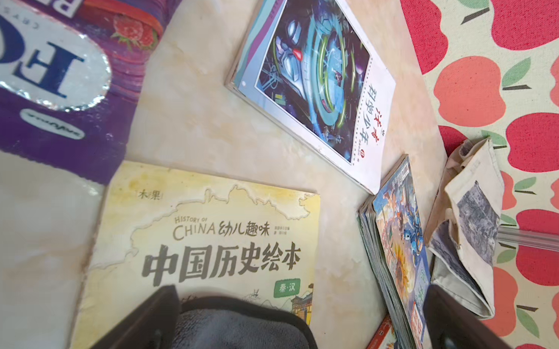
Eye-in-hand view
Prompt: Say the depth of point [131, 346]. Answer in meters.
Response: Point [131, 346] is at a depth of 0.077 m.

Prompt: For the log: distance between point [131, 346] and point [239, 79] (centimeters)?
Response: distance from point [131, 346] to point [239, 79] is roughly 16.7 cm

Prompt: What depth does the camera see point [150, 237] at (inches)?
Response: The distance from the camera to point [150, 237] is 6.8 in.

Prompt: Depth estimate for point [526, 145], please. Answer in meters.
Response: In camera coordinates, point [526, 145] has a depth of 0.552 m.

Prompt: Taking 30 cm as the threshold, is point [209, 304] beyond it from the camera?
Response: no

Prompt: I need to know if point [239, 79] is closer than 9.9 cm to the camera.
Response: no

